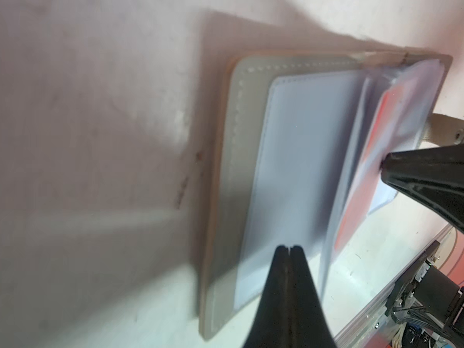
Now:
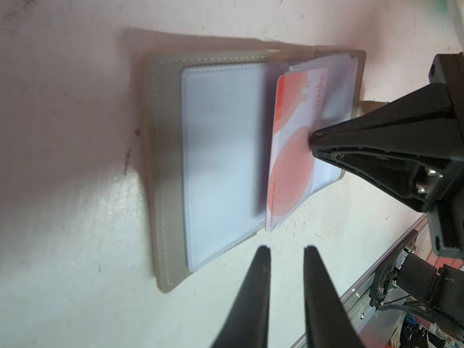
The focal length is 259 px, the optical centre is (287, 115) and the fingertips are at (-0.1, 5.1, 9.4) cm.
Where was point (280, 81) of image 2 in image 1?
[383, 98]
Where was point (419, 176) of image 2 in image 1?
out of view
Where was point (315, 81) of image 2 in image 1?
[405, 95]
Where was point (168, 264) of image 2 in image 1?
[215, 308]
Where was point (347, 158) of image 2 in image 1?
[426, 190]
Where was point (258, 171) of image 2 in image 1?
[321, 198]
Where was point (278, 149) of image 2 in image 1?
[359, 179]
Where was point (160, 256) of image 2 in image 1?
[207, 300]
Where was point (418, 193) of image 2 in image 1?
out of view
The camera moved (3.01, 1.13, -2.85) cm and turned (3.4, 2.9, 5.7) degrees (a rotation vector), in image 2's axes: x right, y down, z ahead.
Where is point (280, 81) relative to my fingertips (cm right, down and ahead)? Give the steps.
In image 1: (383, 98)
Lens distortion: small
With the camera's turn undone = (383, 98) rotated by (-3.4, -2.9, -5.7) degrees = (367, 105)
Shift in x = 367 - 280 = 87 px
Pixels from centre = 367 - 287 = 80 px
Depth = (focal length * move right - pixels from centre * move ahead) / shift = (259 * 3.01 - 80 * (-2.85)) / 87 = (779.59 - (-228)) / 87 = 1007.59 / 87 = 11.6 cm
Right of the camera = (x - centre x) * depth / focal length = (280 - 287) * 11.6 / 259 = -0.3 cm
Down from the camera = (y - centre y) * depth / focal length = (81 - 115) * 11.6 / 259 = -1.5 cm
From the fingertips = (right, down, depth) - fingertips = (-0.3, -1.5, 11.6) - (-0.1, 5.1, 9.4) = (-0.2, -6.6, 2.2) cm
Is that point where the fingertips would close? no
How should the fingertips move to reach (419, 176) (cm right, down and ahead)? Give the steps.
In image 1: out of view, so can't triangulate
Depth ~ 15.2 cm
Right of the camera ~ 7.8 cm
Down from the camera ~ 3.3 cm
From the fingertips = (right, down, depth) - fingertips = (7.8, 3.3, 15.2) - (-0.1, 5.1, 9.4) = (7.9, -1.8, 5.8) cm
Is that point where the fingertips would close? no
